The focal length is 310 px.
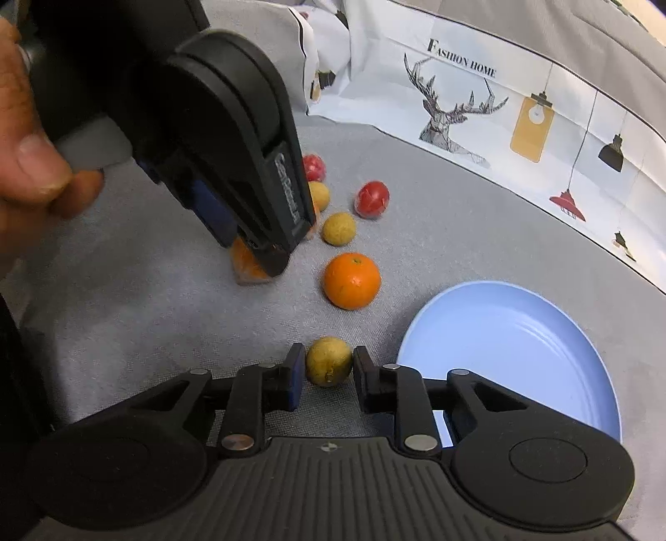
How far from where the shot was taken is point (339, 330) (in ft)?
0.64

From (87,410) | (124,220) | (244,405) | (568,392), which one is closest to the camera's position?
(244,405)

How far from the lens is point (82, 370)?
0.14 meters

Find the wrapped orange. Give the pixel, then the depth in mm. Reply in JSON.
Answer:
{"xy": [245, 266], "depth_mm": 190}

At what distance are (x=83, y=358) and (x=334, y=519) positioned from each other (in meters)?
0.19

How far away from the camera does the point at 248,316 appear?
18.9 centimetres

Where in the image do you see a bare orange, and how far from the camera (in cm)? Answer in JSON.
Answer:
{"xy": [352, 281], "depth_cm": 19.2}

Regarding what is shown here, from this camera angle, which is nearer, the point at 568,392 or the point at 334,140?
the point at 568,392

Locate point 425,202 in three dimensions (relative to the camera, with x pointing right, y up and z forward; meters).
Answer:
(0.101, 0.081, 0.311)

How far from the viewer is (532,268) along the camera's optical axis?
270 mm

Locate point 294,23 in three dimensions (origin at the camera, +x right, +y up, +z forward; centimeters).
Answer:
(-4.7, 34.5, 31.1)

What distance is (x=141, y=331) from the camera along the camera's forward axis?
0.548 feet

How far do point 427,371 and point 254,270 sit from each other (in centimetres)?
12.2

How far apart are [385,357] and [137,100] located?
7.01 inches

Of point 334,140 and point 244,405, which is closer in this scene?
point 244,405

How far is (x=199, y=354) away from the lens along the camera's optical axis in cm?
16.6

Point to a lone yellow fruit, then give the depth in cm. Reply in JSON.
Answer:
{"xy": [329, 362], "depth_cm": 13.9}

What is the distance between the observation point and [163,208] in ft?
0.80

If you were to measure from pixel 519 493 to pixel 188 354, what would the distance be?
0.17 m

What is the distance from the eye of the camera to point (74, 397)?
0.13 m
